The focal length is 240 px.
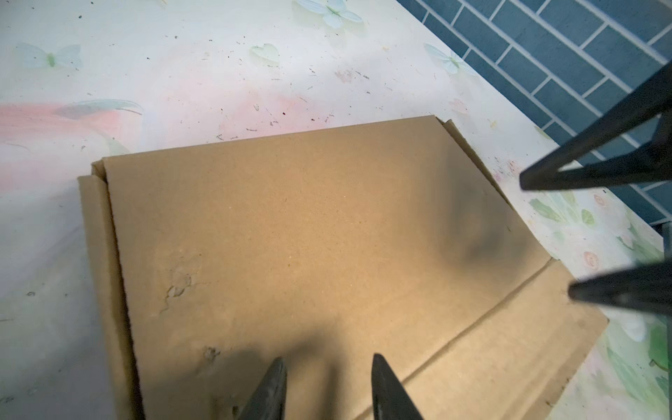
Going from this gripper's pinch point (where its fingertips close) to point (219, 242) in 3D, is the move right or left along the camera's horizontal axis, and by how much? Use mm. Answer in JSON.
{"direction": "left", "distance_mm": 55}

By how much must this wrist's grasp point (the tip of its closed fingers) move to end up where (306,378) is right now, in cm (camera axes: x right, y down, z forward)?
(-0.8, 1.1, 1.0)

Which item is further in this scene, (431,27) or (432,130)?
(431,27)

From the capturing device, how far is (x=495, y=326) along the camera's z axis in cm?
14.6

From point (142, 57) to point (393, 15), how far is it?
458 millimetres

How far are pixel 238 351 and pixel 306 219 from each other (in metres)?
0.074

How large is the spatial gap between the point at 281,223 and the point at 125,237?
0.075m

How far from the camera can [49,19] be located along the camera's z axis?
22.0 centimetres

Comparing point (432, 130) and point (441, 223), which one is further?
point (432, 130)

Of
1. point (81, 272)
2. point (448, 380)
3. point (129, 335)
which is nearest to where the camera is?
point (129, 335)

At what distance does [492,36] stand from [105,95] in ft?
2.140

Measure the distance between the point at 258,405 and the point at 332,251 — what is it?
3.22 inches

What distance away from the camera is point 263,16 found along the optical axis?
326 millimetres

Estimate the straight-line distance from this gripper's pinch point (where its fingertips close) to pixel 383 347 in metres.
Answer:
0.041

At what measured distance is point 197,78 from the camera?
9.52 inches

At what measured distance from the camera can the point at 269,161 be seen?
15.8 centimetres

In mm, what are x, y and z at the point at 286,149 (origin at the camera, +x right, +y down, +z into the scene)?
(-29, -53, 167)

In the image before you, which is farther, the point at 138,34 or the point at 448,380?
the point at 138,34

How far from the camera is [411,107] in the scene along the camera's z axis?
33.7cm

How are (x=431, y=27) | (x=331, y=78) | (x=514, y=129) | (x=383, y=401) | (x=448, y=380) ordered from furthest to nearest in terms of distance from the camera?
(x=431, y=27)
(x=514, y=129)
(x=331, y=78)
(x=448, y=380)
(x=383, y=401)

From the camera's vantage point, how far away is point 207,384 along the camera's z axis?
0.311 feet

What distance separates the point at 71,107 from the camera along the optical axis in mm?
189

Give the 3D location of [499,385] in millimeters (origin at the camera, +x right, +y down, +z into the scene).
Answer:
(95, 80, 129)

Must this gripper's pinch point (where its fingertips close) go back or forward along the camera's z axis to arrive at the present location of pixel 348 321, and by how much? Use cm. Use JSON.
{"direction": "forward", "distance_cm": 2.8}

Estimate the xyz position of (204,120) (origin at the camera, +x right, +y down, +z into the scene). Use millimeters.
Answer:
(-114, -95, 221)

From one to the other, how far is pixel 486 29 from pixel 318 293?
0.641 metres

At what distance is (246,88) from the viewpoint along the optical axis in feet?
0.837
